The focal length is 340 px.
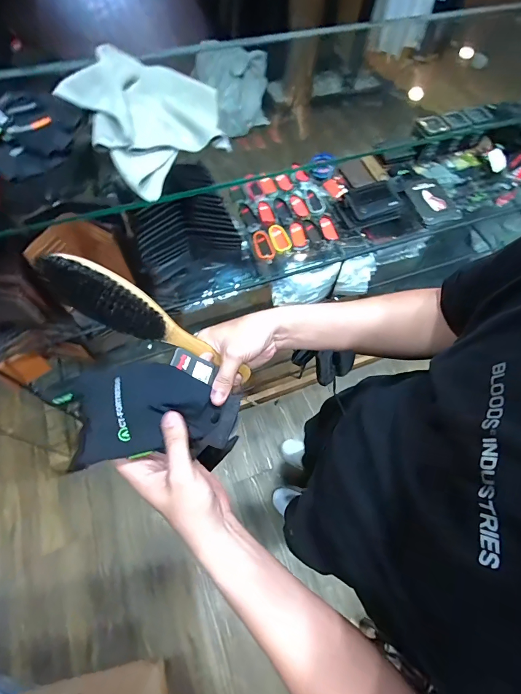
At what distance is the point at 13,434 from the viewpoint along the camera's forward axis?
1500mm

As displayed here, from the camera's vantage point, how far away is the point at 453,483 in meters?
0.223

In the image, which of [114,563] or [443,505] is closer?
[443,505]

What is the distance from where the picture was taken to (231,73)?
2170mm

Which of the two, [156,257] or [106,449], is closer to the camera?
[106,449]

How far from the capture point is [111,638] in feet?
3.881

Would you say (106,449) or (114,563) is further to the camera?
(114,563)

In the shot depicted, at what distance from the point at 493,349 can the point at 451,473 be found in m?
0.091

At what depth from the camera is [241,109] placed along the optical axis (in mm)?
2367

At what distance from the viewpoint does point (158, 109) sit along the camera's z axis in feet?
1.757

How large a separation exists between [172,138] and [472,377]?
51.8 cm

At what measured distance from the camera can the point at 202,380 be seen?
377 mm

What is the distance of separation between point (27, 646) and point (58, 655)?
106 millimetres

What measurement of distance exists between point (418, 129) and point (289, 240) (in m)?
0.515

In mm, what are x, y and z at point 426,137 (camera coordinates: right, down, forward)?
(464, -589, 960)

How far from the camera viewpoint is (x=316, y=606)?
12.90 inches

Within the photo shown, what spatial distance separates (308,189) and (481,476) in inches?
35.05

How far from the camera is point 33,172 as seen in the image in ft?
1.560

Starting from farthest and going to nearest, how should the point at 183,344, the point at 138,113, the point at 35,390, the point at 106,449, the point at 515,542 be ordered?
the point at 35,390 → the point at 138,113 → the point at 183,344 → the point at 106,449 → the point at 515,542

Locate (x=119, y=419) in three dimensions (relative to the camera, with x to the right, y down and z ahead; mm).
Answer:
(-134, 69, 324)

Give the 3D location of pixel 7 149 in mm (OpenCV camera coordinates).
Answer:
(-362, -283, 490)

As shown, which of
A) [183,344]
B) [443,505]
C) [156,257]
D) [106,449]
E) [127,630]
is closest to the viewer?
[443,505]

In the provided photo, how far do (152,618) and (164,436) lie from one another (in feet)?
4.315
